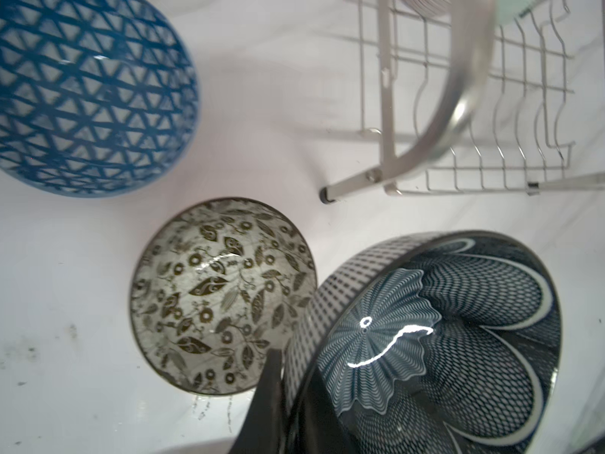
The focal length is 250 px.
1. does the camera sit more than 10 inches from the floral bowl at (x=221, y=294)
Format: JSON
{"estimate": false}
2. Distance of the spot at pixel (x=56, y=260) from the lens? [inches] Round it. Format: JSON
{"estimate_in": 7}
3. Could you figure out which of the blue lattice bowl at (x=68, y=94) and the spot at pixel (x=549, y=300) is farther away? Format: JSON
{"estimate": "blue lattice bowl at (x=68, y=94)"}
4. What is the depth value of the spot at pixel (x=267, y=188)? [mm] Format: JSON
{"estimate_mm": 226}
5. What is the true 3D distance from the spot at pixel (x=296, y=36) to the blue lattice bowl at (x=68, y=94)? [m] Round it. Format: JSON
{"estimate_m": 0.19}
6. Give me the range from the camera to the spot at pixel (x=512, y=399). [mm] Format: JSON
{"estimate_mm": 113}
